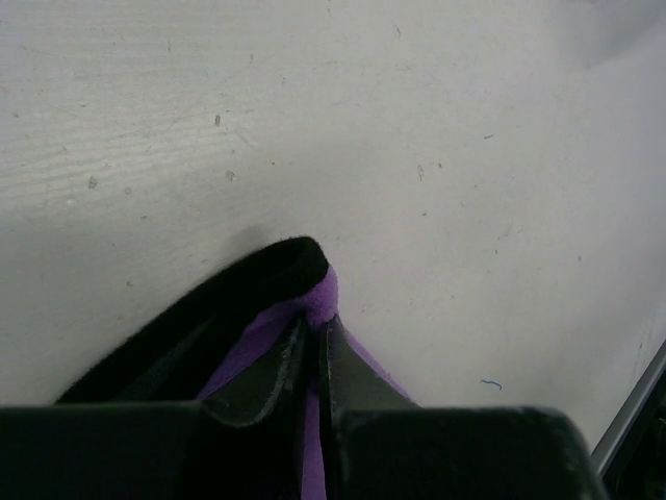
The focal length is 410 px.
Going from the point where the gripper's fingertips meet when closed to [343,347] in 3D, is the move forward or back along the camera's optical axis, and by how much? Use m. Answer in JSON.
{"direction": "back", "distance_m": 0.039}

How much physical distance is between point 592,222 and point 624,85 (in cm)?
13.6

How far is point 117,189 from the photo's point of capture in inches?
4.69

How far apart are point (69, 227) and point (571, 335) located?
321 mm

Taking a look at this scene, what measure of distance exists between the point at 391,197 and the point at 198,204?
8.9 cm

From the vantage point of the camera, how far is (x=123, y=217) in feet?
0.395

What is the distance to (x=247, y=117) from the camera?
0.143 meters

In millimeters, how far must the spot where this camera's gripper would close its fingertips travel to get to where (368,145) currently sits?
80

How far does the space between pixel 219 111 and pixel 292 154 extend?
0.031 meters

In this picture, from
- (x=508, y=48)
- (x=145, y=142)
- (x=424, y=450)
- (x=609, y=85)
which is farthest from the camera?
(x=609, y=85)

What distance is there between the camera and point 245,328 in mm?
138

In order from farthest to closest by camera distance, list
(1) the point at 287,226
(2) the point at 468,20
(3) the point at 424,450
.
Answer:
(2) the point at 468,20 > (1) the point at 287,226 > (3) the point at 424,450

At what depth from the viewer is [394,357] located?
7.49 inches

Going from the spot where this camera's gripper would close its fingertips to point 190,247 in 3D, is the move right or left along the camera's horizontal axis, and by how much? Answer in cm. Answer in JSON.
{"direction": "left", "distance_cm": 4.1}

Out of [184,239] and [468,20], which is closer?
[184,239]

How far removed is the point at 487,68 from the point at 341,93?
0.110 m

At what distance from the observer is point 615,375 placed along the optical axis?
0.357 m

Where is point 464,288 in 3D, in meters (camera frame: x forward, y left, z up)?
(0.221, -0.068, -0.019)

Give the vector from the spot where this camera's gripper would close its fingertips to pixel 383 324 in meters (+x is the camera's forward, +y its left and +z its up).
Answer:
(0.037, -0.028, -0.008)

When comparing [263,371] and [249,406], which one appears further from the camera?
[263,371]

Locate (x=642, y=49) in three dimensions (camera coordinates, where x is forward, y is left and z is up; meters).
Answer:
(0.374, -0.282, 0.190)

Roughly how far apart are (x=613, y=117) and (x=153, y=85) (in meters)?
0.364

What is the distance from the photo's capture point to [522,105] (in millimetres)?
252

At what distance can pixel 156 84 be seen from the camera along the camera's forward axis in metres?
0.125

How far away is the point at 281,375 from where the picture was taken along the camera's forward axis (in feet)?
0.295

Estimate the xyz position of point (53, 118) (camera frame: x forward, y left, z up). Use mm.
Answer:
(109, 78, 37)
